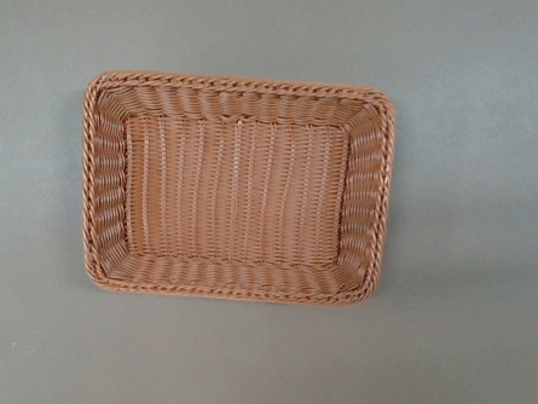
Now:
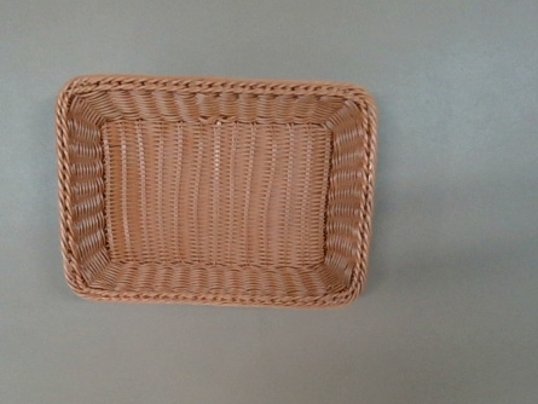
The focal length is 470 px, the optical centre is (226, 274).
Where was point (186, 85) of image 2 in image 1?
[211, 83]
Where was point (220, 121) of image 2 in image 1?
[241, 120]
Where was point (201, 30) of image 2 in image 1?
[226, 31]
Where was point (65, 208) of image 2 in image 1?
[89, 199]
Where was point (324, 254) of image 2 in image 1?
[338, 253]
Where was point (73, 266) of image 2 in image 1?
[93, 256]
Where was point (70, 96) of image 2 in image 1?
[98, 90]
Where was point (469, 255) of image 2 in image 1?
[479, 260]
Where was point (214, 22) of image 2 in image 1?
[239, 24]
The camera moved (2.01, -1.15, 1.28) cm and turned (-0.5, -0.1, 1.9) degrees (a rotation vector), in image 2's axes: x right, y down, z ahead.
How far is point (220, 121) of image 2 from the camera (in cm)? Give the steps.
Match in image 1: (241, 120)
Lens distortion: small
With the camera's turn undone = (241, 120) rotated by (0.5, 0.1, -1.9) degrees = (237, 115)
Shift in x = 237 - 220 = 17 px
Pixels from centre = 237 - 226 = 11 px
Depth = (focal length * move right - pixels from centre * move ahead) / shift = (470 * 2.01 - 11 * 1.28) / 17 = (944.7 - 14.08) / 17 = 930.62 / 17 = 54.7 cm
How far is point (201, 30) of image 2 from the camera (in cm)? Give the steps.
Match in image 1: (226, 31)
Lens distortion: small
With the camera's turn undone = (226, 31) rotated by (0.5, 0.1, -1.9) degrees = (219, 26)
Shift in x = 219 - 201 = 18 px
Pixels from centre = 219 - 226 = -7 px
Depth = (focal length * move right - pixels from centre * move ahead) / shift = (470 * 2.01 - (-7) * 1.28) / 18 = (944.7 - (-8.96)) / 18 = 953.66 / 18 = 53.0 cm
